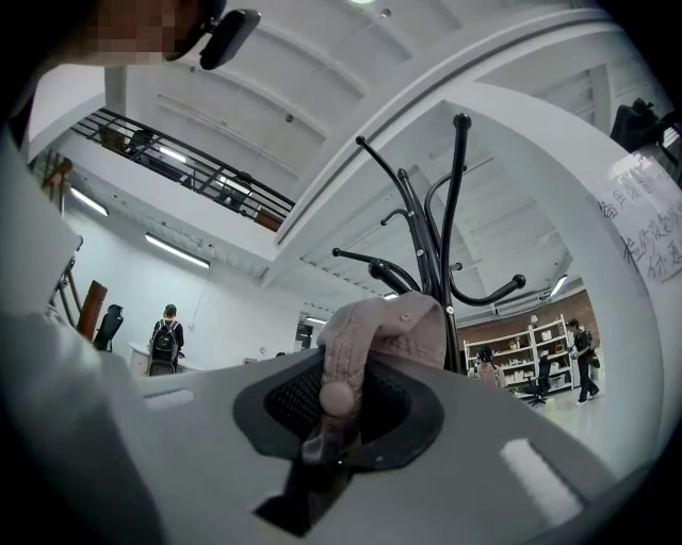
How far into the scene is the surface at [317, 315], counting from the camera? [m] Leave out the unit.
4.09
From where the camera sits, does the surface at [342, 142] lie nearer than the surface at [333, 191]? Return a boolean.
false
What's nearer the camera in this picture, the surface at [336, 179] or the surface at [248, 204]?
surface at [336, 179]
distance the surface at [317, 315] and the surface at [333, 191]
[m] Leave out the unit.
3.49
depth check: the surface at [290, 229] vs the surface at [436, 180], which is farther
surface at [290, 229]
